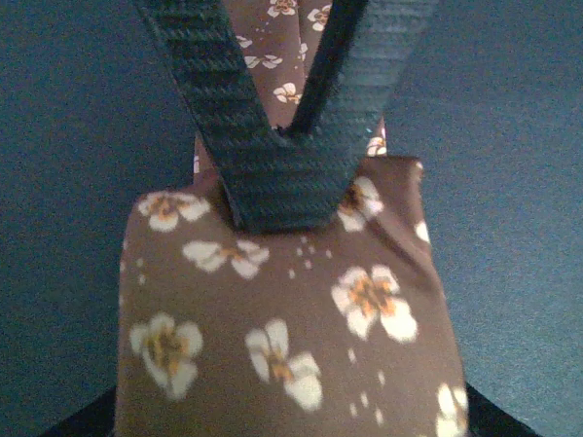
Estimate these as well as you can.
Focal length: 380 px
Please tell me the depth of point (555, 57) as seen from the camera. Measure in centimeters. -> Approximately 13 cm
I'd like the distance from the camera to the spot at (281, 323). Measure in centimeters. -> Approximately 6 cm
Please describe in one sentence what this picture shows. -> A dark, ridged, V-shaped part is positioned over brown fabric printed with pale flowers, against a dark blue surface.
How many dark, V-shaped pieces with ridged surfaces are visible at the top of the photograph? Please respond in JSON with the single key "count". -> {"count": 1}
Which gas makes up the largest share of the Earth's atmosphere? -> Nitrogen.
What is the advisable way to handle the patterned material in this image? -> Grip it gently to avoid snagging.
